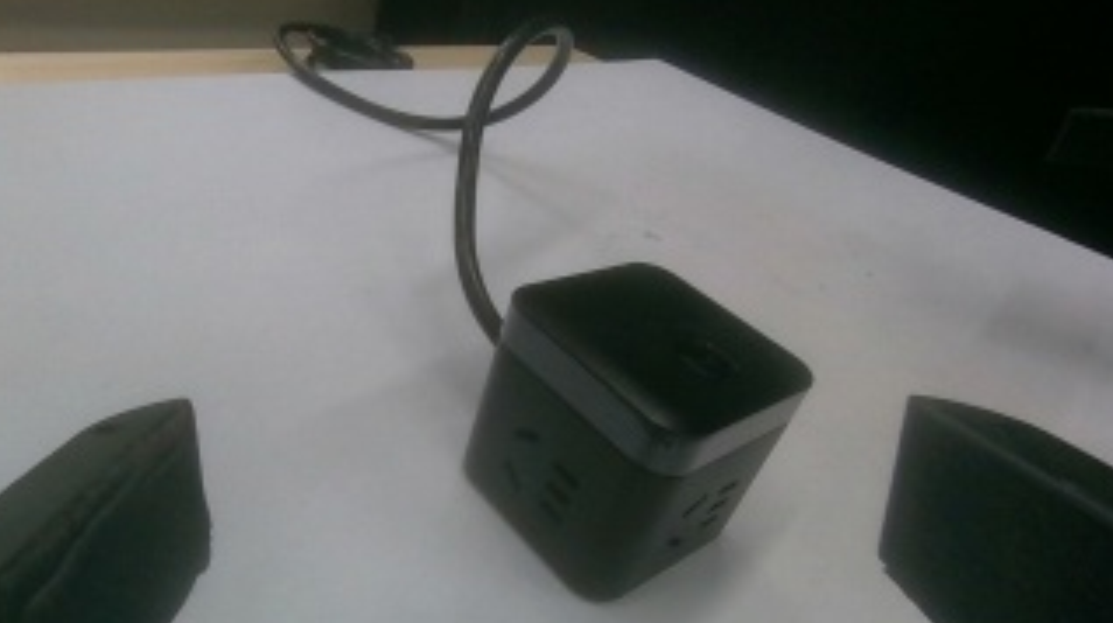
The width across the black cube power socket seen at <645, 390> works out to 74 mm.
